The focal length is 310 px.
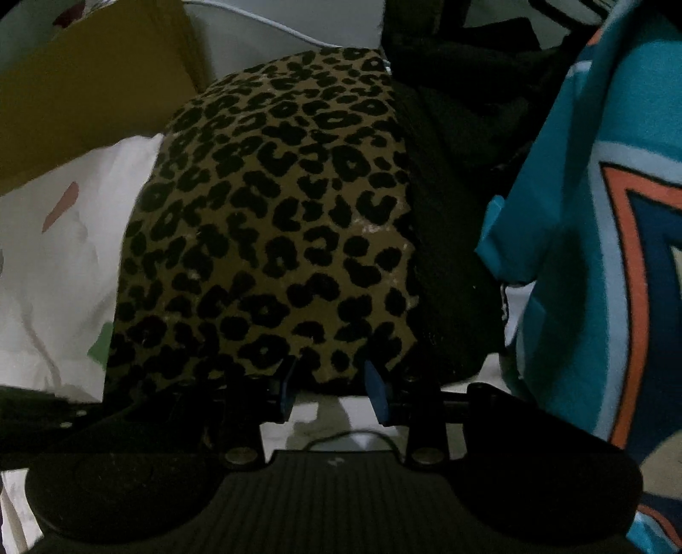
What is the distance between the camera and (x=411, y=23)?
0.380 metres

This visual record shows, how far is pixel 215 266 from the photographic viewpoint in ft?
0.586

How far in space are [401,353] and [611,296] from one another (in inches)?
4.58

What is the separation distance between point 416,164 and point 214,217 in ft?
0.501

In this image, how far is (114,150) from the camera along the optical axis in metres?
0.299

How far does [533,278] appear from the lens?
6.19 inches

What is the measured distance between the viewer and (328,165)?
0.677ft

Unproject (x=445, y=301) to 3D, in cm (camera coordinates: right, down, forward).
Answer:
(6.7, 0.6, 19.2)

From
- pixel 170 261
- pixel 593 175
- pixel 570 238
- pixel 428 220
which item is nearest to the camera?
pixel 593 175

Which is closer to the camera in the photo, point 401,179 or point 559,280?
point 559,280

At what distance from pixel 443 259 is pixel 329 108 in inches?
5.73

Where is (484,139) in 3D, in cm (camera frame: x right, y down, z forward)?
(12.5, -12.9, 23.1)

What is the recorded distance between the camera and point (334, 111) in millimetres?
223

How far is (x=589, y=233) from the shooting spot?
0.283 feet

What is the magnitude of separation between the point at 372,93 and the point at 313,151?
84mm

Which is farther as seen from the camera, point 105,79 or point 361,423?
point 105,79

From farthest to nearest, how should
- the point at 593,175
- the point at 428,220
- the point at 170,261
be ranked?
the point at 428,220, the point at 170,261, the point at 593,175

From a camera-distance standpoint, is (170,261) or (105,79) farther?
(105,79)

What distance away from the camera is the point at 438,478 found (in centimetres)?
5.0

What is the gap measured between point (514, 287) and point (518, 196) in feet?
0.190

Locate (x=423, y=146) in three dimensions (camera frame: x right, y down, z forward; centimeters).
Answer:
(7.1, -11.9, 24.0)

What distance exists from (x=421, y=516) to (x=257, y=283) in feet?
0.511

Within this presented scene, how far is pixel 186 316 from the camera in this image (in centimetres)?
18.0
